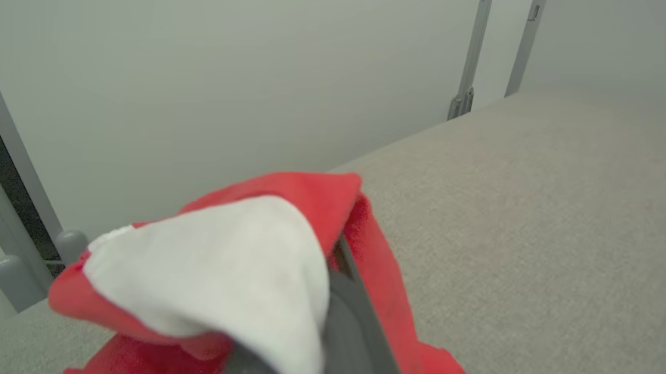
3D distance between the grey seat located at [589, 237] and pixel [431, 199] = 0.137 meters
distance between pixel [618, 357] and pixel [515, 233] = 0.122 meters
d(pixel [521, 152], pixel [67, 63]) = 0.554 meters
